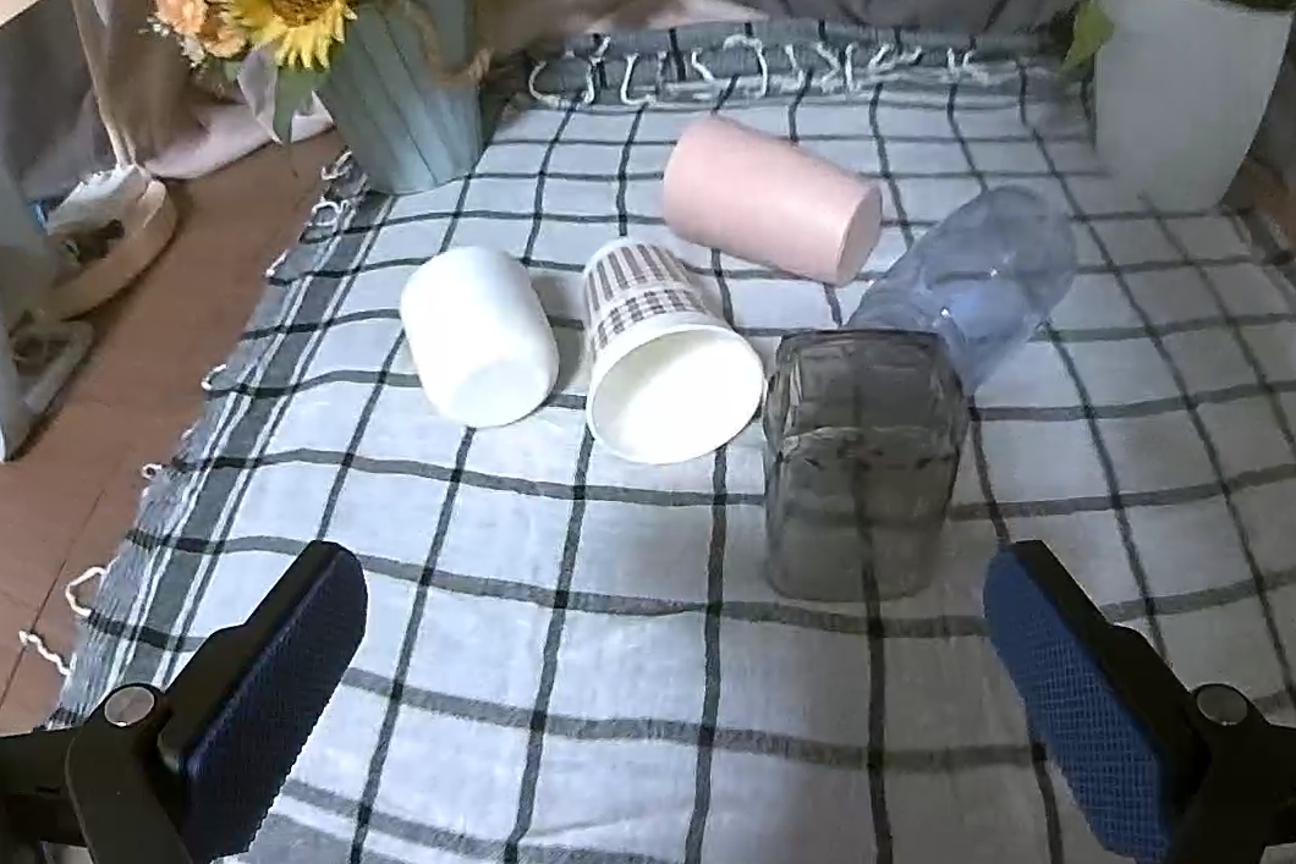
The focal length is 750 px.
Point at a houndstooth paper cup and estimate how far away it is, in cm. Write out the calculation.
Pixel: (673, 383)
Edges: (589, 353), (751, 346)
Span in pixels = √((751 - 589)² + (353 - 346)²) = 162 px
Actual span ≈ 6.5 cm
Distance = focal length · actual span / span in pixels = 750 · 6.5 / 162 = 30.1 cm
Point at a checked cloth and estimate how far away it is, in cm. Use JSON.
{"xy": [598, 769], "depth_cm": 22.9}
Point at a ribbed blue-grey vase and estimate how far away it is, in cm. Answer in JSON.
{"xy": [408, 124], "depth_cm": 50.1}
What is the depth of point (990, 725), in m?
0.222
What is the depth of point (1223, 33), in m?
0.330
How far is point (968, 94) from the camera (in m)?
0.557
